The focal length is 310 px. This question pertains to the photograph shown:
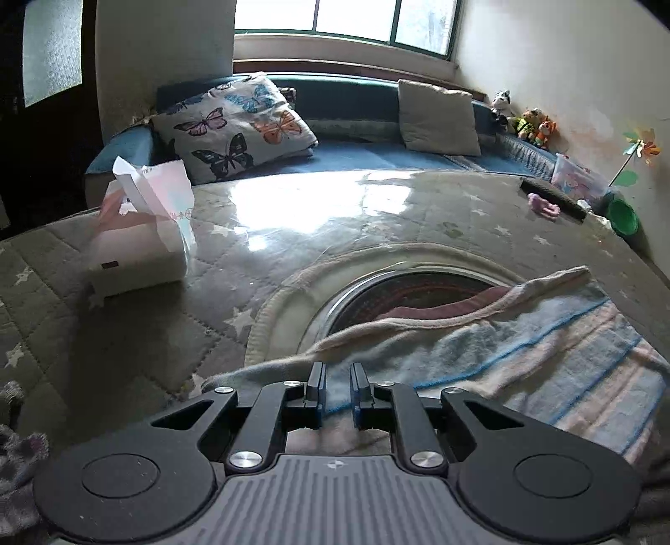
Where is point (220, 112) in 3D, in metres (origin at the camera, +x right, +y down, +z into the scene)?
(-0.512, -0.782, 1.113)

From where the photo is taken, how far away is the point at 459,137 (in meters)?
1.75

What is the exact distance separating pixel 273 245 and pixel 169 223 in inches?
4.15

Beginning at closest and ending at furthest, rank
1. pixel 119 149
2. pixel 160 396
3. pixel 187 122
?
pixel 160 396 < pixel 119 149 < pixel 187 122

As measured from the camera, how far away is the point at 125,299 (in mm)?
218

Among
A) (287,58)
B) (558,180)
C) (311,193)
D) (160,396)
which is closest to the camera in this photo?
(160,396)

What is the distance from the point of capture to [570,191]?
1471 millimetres

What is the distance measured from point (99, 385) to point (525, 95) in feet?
9.14

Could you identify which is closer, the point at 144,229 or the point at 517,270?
the point at 144,229

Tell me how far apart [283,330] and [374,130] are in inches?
72.01

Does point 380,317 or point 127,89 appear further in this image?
point 127,89

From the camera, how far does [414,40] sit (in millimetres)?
2073

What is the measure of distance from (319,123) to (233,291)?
5.394 ft

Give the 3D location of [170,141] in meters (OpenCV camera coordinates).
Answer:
(-0.715, -0.646, 1.065)

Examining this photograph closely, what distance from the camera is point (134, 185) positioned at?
0.19 meters

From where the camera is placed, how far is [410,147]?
1720mm

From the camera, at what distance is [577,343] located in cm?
22.8

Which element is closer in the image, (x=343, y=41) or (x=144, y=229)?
(x=144, y=229)

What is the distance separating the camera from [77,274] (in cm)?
22.9

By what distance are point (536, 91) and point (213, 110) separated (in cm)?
224.8

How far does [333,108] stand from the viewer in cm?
155.4

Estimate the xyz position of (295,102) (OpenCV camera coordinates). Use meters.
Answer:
(-0.234, -1.038, 1.451)

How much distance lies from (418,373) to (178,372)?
15.7 centimetres
